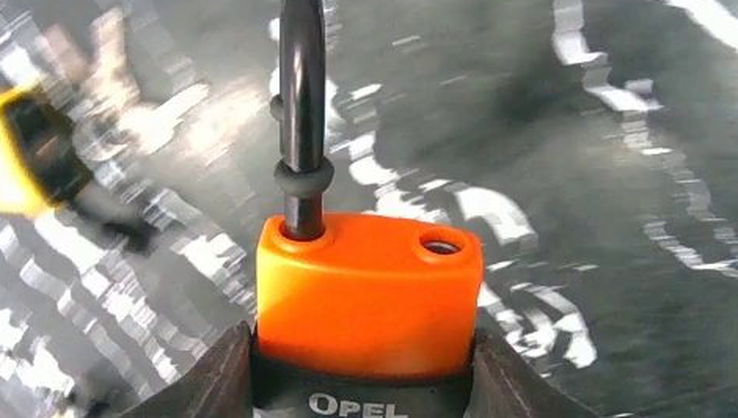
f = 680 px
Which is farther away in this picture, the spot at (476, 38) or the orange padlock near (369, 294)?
The spot at (476, 38).

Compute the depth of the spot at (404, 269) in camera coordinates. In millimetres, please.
122 mm.

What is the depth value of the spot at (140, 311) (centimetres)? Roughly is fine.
32 cm.

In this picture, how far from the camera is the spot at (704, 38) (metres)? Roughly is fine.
0.18 m.

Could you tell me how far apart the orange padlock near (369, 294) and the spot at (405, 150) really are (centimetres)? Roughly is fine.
11 cm.

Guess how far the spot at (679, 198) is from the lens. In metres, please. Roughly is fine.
0.20 m.

